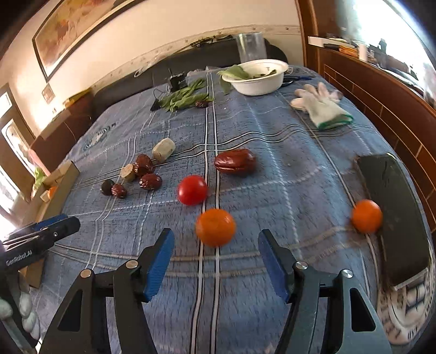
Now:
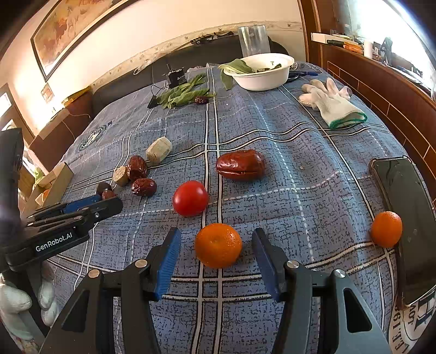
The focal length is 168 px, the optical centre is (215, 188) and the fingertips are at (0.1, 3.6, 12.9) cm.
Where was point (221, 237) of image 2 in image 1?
[218, 222]
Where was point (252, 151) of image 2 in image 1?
[245, 150]
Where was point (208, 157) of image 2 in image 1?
[208, 156]
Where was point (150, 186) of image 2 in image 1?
[157, 180]
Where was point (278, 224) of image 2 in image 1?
[267, 211]
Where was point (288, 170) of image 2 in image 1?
[277, 166]
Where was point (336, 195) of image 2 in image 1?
[319, 187]
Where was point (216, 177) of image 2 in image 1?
[214, 172]
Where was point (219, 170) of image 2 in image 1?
[217, 166]
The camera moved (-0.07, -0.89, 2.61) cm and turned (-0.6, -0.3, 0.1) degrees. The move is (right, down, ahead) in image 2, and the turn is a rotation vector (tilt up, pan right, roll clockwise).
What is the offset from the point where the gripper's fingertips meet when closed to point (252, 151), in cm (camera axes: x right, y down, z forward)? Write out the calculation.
Match in image 1: (245, 150)
Lens distortion: small
Corrected for the turn = (245, 150) rotated by (0.6, 0.3, -0.1) degrees = (246, 148)
Parallax in x = 246 - 252 = -6 px, too small to triangulate
Estimated depth ≈ 14.8 cm
Right of the camera = (x - centre x) × depth / focal length = (252 - 215) × 14.8 / 168 = 3.3 cm
Down from the camera = (y - centre y) × depth / focal length = (151 - 188) × 14.8 / 168 = -3.3 cm
From the fingertips = (right, down, depth) - fingertips = (3.3, -3.3, 14.8) - (0.1, 3.6, 12.9) = (3.2, -6.9, 1.9) cm
Between the fingers? no
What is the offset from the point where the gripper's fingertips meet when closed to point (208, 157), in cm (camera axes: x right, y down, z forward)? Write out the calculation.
Match in image 1: (208, 156)
Lens distortion: small
Corrected for the turn = (208, 156) rotated by (0.6, 0.3, -0.1) degrees = (209, 154)
Parallax in y = 154 - 157 = -3 px, too small to triangulate
Estimated depth ≈ 19.3 cm
Right of the camera = (x - centre x) × depth / focal length = (208 - 215) × 19.3 / 168 = -0.8 cm
Down from the camera = (y - centre y) × depth / focal length = (157 - 188) × 19.3 / 168 = -3.6 cm
From the fingertips = (right, down, depth) - fingertips = (-0.8, -3.6, 19.3) - (0.1, 3.6, 12.9) = (-0.9, -7.2, 6.4) cm
Between the fingers? no
